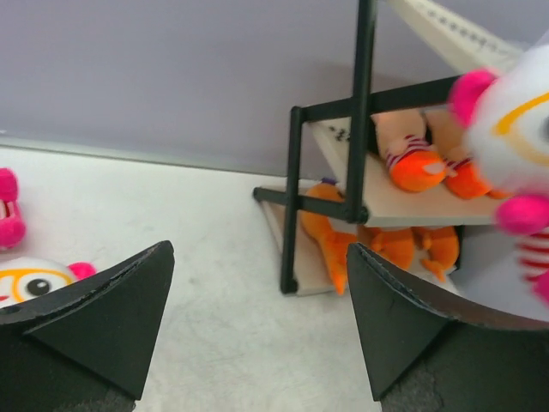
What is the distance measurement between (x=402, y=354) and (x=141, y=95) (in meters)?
0.616

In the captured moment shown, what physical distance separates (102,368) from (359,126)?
1.325 ft

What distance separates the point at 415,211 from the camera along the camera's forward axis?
493 millimetres

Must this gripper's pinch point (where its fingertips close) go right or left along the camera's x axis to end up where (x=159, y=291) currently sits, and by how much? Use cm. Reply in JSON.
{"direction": "left", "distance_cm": 3.9}

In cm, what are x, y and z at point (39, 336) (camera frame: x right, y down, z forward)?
(-4.5, 2.4, 6.4)

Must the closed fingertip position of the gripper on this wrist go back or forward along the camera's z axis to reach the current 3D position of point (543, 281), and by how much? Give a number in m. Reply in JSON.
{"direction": "forward", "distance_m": 0.087}

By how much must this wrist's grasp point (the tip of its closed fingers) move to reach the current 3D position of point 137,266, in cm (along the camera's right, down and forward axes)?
(-3.9, 0.1, -3.9)

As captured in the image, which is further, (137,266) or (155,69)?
(155,69)

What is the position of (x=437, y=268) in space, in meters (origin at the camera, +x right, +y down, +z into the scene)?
(0.369, 0.130, 0.749)

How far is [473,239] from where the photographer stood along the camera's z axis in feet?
2.720

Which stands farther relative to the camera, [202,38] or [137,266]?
[202,38]

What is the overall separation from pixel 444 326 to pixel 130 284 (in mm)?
87

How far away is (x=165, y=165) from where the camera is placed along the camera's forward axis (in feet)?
2.203

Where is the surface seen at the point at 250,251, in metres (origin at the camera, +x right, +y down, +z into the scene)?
(-0.040, 0.077, 0.618)

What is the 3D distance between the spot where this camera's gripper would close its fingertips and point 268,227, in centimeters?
52.5

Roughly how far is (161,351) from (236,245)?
223 mm

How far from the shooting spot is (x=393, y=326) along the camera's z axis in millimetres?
92

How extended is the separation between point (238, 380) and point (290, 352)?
0.313 ft

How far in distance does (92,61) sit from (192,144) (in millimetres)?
235

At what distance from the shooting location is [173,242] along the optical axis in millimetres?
565

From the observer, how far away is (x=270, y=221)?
66.8cm

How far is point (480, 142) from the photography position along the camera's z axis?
0.233 m

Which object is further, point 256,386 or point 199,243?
point 199,243

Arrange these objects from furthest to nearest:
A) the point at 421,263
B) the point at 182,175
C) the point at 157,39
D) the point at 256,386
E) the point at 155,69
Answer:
1. the point at 421,263
2. the point at 182,175
3. the point at 155,69
4. the point at 157,39
5. the point at 256,386

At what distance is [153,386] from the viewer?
420 mm

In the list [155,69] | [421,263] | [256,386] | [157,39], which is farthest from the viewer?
[421,263]

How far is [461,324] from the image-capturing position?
0.060m
